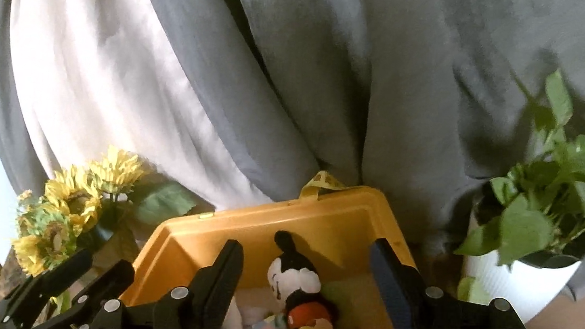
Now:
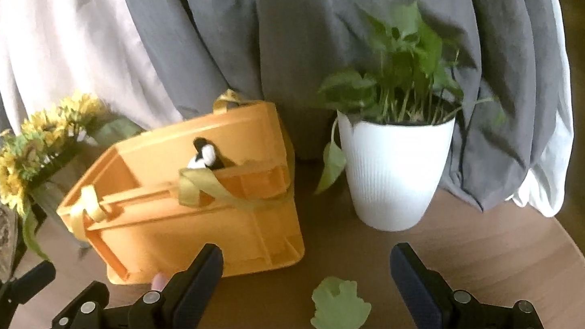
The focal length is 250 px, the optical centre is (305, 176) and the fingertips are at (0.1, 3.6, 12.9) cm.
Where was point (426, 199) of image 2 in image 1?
[542, 305]
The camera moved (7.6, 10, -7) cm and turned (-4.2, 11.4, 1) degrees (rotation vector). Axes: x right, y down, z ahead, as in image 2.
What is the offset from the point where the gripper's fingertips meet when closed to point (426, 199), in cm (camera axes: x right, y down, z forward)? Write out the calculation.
Match in image 1: (542, 305)
Lens distortion: too large to triangulate
Depth ≈ 27.9 cm
Right of the camera ≈ 14.8 cm
Down from the camera ≈ 2.8 cm
From the fingertips = (right, down, depth) - fingertips = (14.8, 2.8, 27.9) - (0.1, 3.6, 12.9) = (14.7, -0.8, 15.0) cm
If I closed now, would that point be between the fingertips? no
